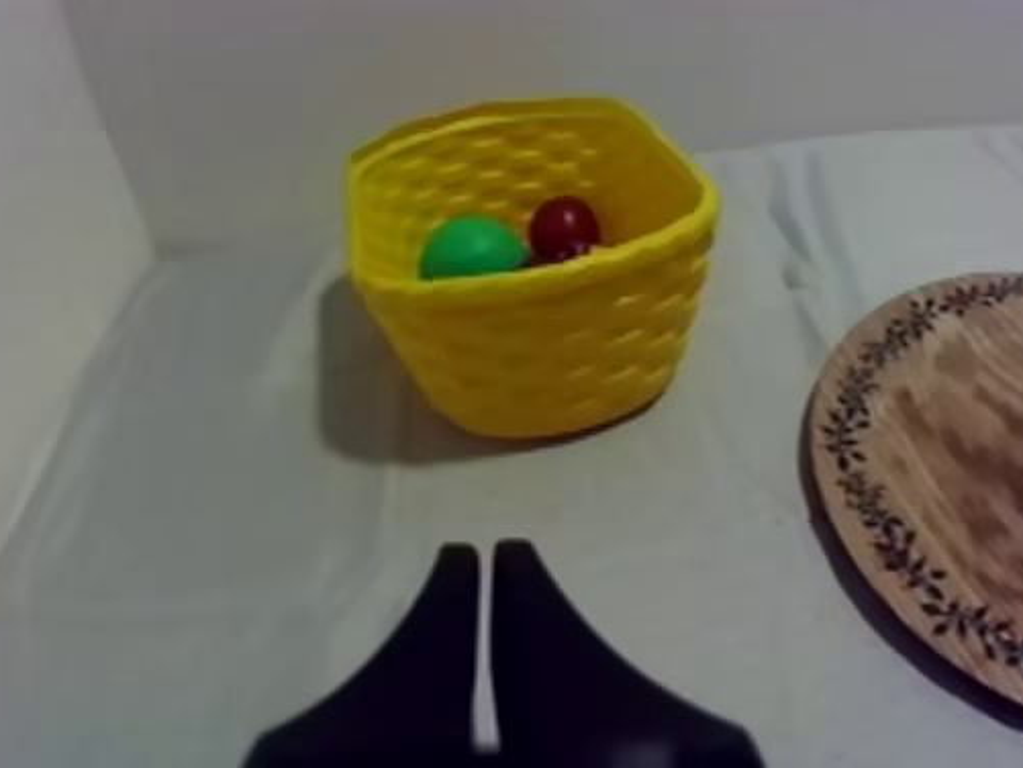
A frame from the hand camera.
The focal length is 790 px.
Side to side, the width of the basket is about 7 inches.
The depth of the green fruit at (470, 252) is 19 inches.
From the look of it, the small red fruit at (566, 227) is 21 inches from the camera.
